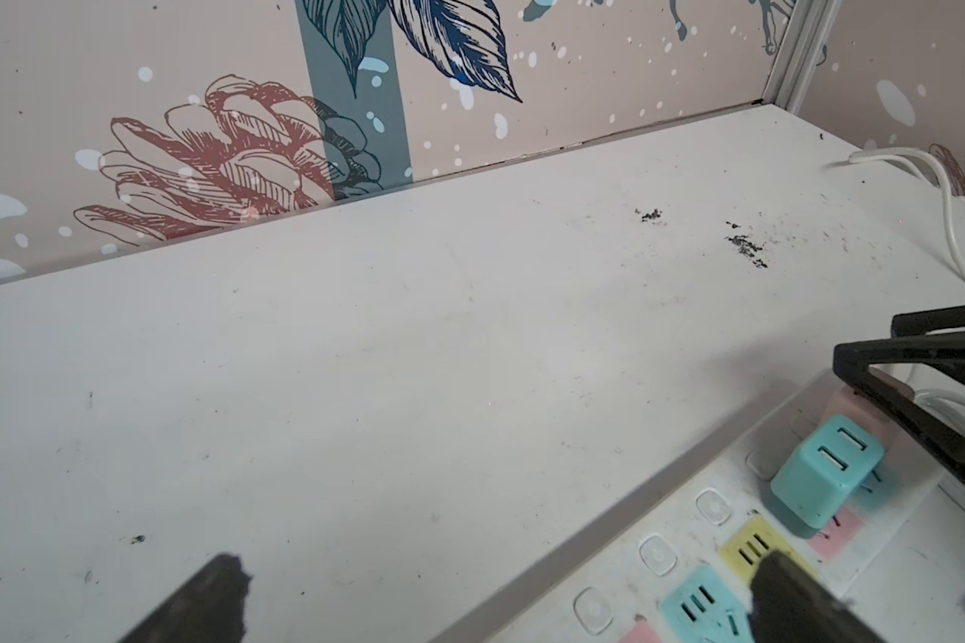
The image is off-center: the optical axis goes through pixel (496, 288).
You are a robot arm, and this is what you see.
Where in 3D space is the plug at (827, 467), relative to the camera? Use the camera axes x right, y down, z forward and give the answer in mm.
[152, 79, 236]
